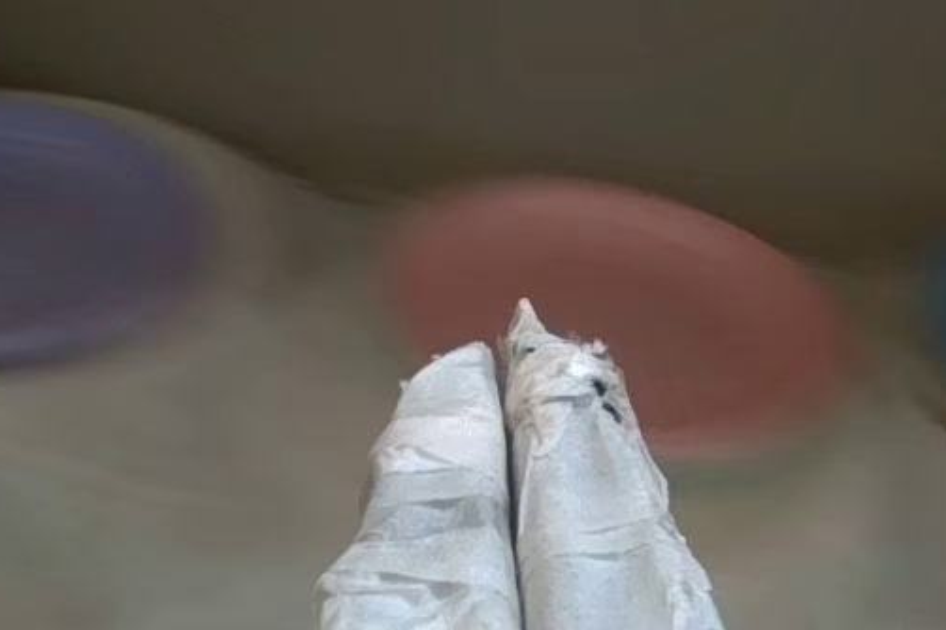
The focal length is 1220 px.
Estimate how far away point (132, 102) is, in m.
0.733
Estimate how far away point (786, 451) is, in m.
0.460
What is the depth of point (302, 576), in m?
0.437
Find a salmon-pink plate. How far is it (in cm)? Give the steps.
Pixel: (645, 278)
Edge pixels: (404, 216), (832, 398)
Size in the image = √((832 - 404)² + (398 - 216)²) = 465 px
True size ≈ 19.7 cm
Depth = focal length · true size / size in the image = 1220 · 19.7 / 465 = 51.7 cm
